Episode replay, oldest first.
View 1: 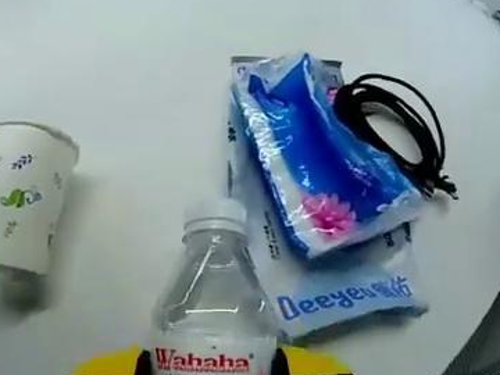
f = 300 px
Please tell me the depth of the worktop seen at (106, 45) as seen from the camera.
Roughly 10 inches.

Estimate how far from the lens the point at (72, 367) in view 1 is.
Roughly 5 inches.

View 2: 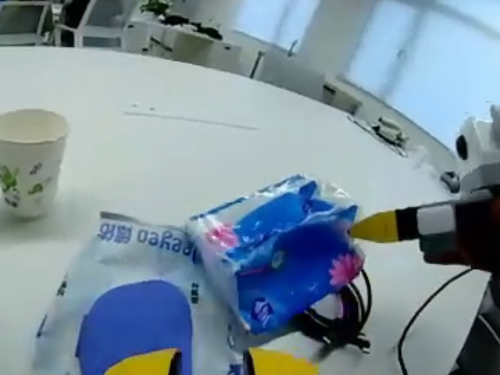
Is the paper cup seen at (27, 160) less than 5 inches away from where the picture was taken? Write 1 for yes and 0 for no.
0

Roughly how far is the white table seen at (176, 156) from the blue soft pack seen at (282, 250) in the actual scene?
Roughly 9 inches.

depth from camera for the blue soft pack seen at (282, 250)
Roughly 8 inches.

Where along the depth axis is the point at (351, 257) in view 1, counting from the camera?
Roughly 7 inches.

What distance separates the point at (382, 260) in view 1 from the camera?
Roughly 7 inches.

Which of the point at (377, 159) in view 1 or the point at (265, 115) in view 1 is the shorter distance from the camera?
The point at (377, 159) in view 1.

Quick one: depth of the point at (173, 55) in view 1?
Roughly 10 inches.

